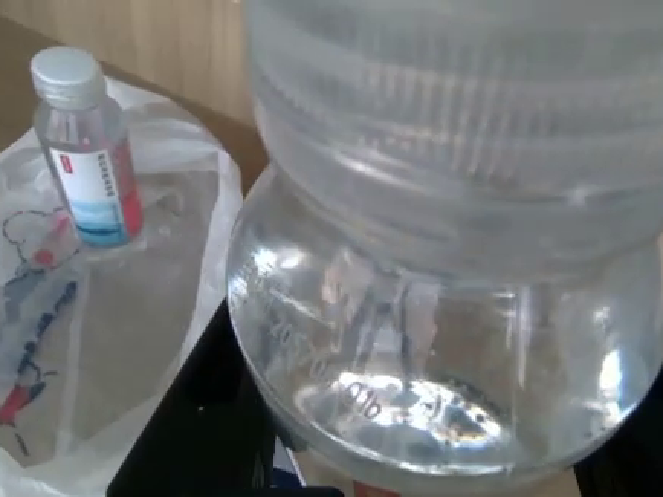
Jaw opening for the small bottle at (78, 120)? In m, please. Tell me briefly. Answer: Probably around 0.055 metres.
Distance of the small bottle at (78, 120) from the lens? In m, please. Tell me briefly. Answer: Looks like 0.330 metres.
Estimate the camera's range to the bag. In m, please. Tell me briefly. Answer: Roughly 0.402 metres.
